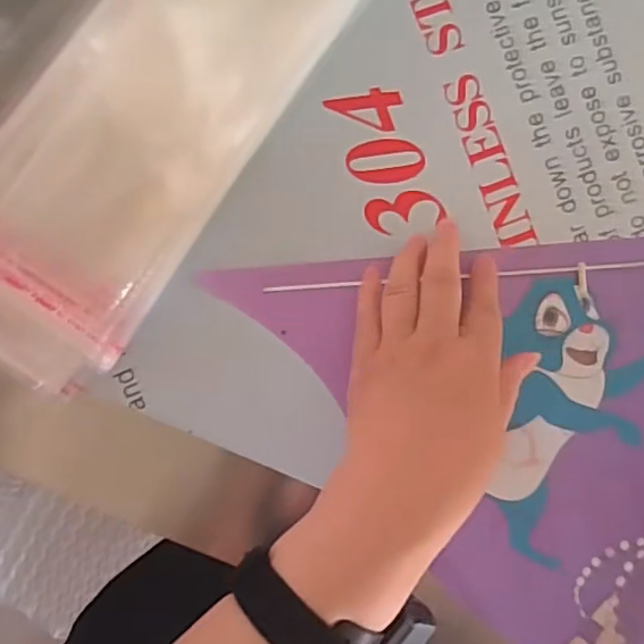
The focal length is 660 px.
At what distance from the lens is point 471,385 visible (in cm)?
31.6

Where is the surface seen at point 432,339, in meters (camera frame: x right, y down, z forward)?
(0.056, 0.009, 0.328)

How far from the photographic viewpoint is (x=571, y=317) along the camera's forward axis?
15.15 inches

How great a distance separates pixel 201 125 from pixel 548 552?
0.315m

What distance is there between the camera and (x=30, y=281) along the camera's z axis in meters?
0.363

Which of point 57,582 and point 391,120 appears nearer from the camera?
point 391,120

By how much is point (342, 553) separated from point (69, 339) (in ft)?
0.605

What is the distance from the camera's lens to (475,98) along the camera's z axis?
0.390m

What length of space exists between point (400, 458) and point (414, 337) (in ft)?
0.210

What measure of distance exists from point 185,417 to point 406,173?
19.0cm

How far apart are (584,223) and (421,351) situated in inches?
5.77

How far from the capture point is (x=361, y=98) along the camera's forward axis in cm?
38.7

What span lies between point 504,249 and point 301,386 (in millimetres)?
145

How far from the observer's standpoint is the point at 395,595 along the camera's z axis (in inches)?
11.29

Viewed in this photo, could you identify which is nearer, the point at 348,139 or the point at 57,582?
the point at 348,139

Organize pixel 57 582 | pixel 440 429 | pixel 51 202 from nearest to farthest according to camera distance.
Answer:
1. pixel 440 429
2. pixel 51 202
3. pixel 57 582

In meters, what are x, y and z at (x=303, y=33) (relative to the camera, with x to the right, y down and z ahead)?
(-0.010, -0.168, 0.385)

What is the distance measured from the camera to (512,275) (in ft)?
1.248

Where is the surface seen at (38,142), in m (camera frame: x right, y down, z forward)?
(-0.155, -0.098, 0.369)

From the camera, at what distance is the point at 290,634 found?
10.69 inches

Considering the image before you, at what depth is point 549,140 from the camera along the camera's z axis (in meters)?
0.391

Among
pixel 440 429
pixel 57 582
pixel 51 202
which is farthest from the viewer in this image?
pixel 57 582

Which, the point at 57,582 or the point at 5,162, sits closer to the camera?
the point at 5,162
